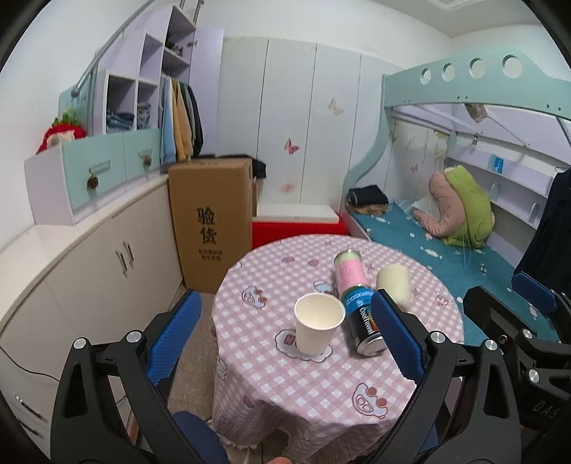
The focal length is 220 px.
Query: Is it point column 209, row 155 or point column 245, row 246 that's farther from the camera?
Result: point column 209, row 155
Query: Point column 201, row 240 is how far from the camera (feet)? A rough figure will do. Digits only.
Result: 4
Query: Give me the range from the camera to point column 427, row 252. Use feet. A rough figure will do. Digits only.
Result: 4
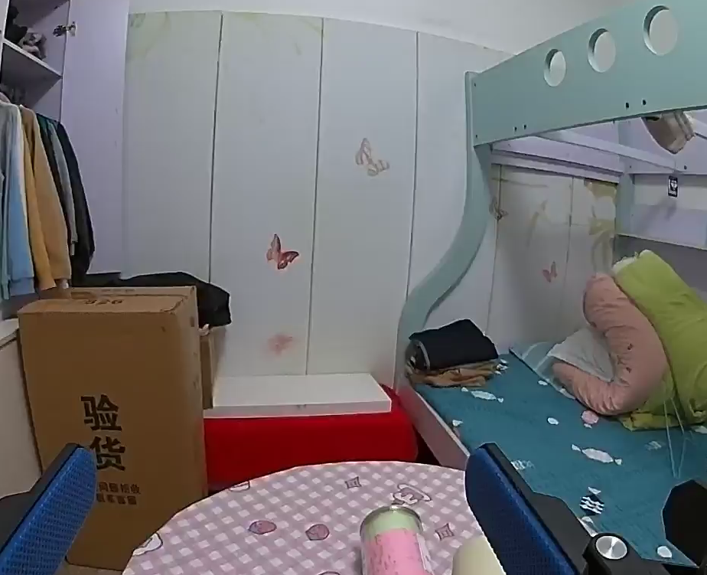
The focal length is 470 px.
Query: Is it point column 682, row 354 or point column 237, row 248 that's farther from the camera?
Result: point column 237, row 248
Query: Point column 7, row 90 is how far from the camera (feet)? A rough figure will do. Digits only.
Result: 4
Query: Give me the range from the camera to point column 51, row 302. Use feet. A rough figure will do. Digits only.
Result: 3
